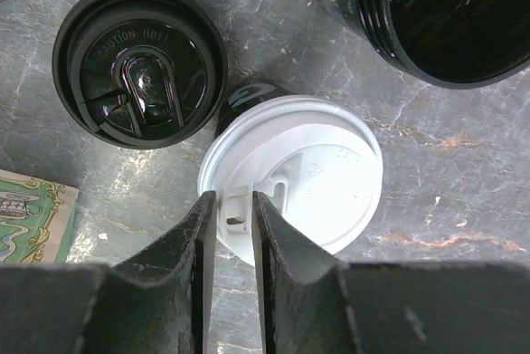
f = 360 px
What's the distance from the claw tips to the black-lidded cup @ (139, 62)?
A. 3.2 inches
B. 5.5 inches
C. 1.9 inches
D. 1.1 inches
A. 3.2 inches
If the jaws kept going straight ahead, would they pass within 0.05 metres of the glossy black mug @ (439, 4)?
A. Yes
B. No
B. No
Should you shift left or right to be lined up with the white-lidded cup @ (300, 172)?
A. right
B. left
A. right
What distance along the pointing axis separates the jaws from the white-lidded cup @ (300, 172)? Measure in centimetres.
1.2 centimetres
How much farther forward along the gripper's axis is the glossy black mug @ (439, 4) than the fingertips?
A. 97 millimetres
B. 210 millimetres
A. 97 millimetres
